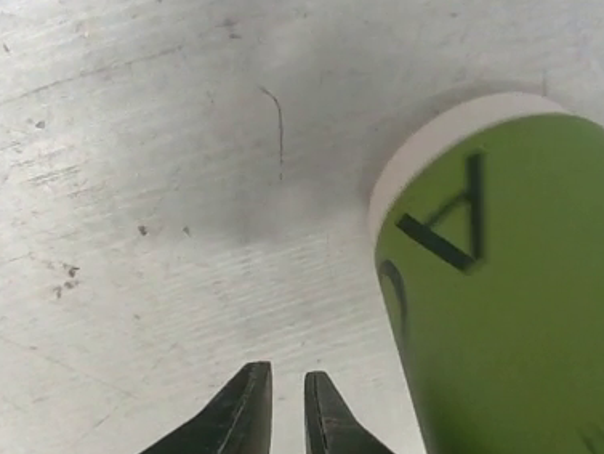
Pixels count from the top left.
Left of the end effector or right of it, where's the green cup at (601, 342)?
Right for the green cup at (601, 342).
